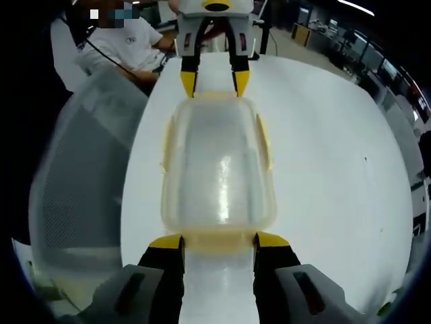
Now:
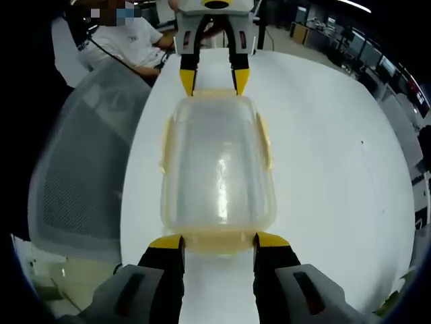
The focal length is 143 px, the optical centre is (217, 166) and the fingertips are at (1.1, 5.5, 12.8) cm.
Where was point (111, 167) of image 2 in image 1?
[111, 174]
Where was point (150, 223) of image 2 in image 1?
[150, 225]
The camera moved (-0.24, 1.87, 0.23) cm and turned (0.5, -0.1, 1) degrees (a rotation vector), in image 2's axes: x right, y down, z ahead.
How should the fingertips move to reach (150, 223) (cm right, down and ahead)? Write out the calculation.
Match in image 1: (150, 225)
Lens distortion: too large to triangulate
Depth ≈ 19.9 cm
Right of the camera ≈ -10.8 cm
Down from the camera ≈ 9.2 cm
From the fingertips = (right, down, depth) − fingertips = (-10.8, 9.2, 19.9) − (1.1, 5.5, 12.8) = (-11.9, 3.7, 7.1) cm
Would closing now pinch that exact spot? no
